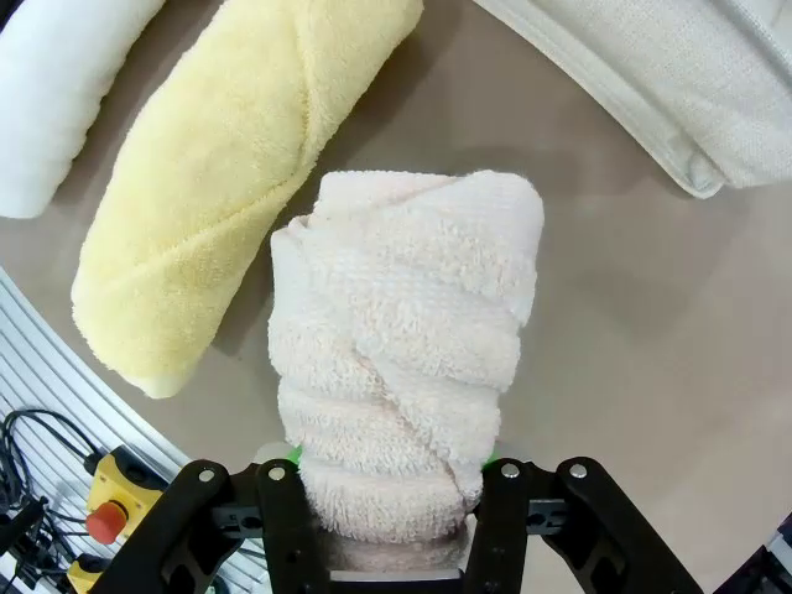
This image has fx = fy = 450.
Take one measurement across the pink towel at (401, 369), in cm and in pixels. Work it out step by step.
Actual size ≈ 6.0 cm
Edges: (272, 364), (513, 374)
Size in pixels = sqrt((513 - 272)^2 + (374 - 364)^2) = 241 px
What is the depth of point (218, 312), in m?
0.20
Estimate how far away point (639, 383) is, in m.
0.23
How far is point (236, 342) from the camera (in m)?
0.24
